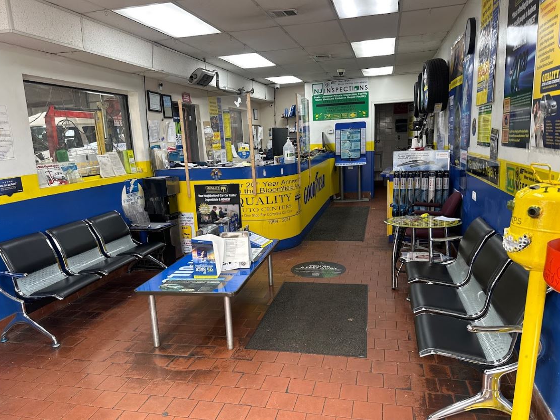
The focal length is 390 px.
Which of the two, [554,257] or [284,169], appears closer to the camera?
[554,257]

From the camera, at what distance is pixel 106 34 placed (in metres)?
4.35

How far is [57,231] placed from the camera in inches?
156

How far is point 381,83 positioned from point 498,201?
7.03 meters

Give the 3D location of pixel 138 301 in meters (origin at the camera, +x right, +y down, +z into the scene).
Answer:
(-1.51, 0.98, 4.19)

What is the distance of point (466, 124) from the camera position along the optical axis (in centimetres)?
440

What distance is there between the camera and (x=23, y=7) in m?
3.32

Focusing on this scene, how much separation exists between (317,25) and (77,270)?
404 centimetres

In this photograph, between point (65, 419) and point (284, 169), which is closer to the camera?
point (65, 419)

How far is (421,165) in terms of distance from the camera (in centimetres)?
515

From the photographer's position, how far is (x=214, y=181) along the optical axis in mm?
5443

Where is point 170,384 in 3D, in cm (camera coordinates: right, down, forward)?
(-77, 122, 274)

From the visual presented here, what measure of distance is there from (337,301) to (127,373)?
79.1 inches

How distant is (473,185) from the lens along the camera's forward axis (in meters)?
3.93

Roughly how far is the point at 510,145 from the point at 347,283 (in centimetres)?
220

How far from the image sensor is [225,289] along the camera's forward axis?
2986 millimetres

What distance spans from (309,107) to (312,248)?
5185mm

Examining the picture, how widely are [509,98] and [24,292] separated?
4250 millimetres

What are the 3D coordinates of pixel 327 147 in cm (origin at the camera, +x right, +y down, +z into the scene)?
(117, -153, 972)

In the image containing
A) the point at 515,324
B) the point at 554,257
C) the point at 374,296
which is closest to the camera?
the point at 554,257

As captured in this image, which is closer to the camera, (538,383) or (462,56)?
(538,383)

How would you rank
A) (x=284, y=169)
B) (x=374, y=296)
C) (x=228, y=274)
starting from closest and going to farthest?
(x=228, y=274) → (x=374, y=296) → (x=284, y=169)

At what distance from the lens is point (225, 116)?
27.9 ft
